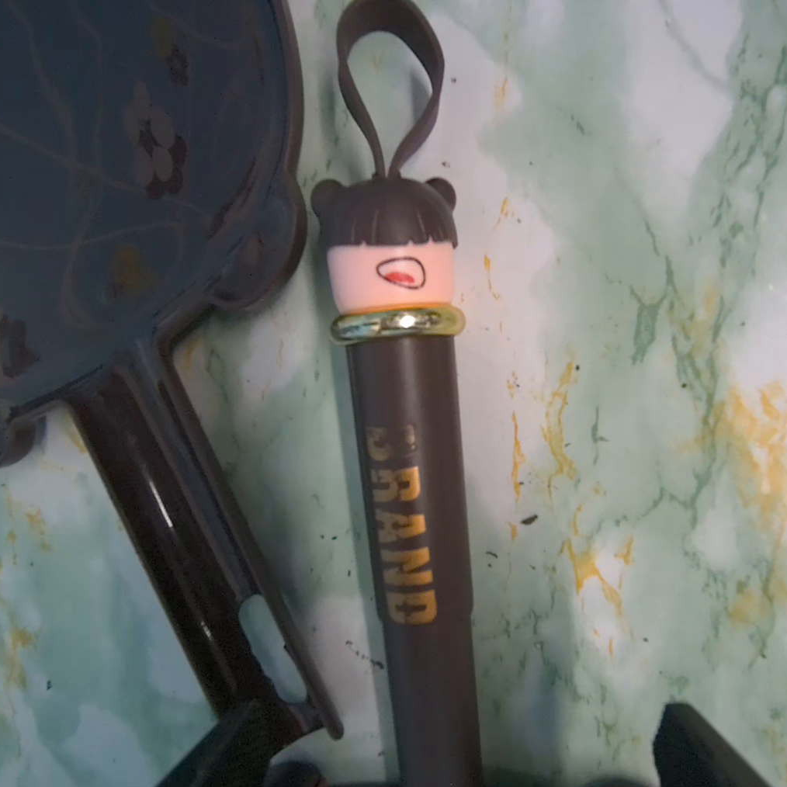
- Always grabbing the leftmost remaining item in view, which of the brush handle @ (407, 483) or the dustpan handle @ (197, 565) gets picked second?
- the brush handle
- Turn the picture a quarter turn clockwise: would the brush handle @ (407, 483) be below or above the dustpan handle @ (197, 565)?
- below
